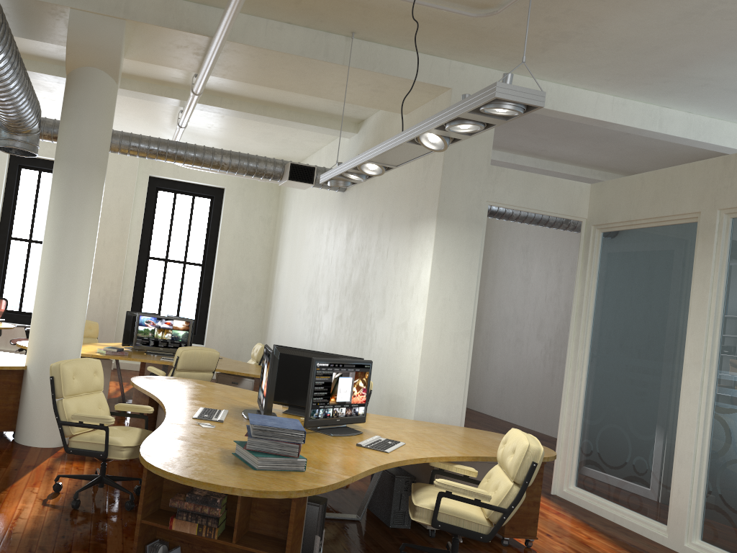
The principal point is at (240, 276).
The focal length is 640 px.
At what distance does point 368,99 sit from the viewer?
736 cm

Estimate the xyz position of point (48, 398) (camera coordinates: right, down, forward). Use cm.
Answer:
(-185, 117, 612)

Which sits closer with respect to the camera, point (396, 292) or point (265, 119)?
point (396, 292)

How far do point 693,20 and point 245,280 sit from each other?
9.07 meters

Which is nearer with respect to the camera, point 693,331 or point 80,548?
point 80,548

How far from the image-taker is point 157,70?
8220 mm

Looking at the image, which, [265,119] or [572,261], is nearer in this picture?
[265,119]

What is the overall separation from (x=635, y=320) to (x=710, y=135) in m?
2.77

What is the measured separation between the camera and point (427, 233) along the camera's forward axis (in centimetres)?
679

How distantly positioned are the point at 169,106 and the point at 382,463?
7151 mm

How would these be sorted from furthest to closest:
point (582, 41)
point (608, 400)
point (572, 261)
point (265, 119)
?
point (572, 261)
point (265, 119)
point (608, 400)
point (582, 41)

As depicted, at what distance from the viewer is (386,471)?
5.25 m

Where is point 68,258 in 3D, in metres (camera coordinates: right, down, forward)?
(-1.67, -0.18, 6.18)

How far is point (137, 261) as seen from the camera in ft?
42.8

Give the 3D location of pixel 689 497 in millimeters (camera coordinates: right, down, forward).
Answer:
(3790, 1869, 5389)

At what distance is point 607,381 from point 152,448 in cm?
516

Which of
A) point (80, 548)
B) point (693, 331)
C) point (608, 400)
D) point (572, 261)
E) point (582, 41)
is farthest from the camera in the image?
point (572, 261)

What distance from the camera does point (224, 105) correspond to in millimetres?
8948

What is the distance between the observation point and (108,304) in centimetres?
1251

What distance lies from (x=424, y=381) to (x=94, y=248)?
3.65 m

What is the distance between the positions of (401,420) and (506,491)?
78.1 inches

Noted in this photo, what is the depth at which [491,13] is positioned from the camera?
18.2 feet

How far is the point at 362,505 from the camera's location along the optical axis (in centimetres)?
519
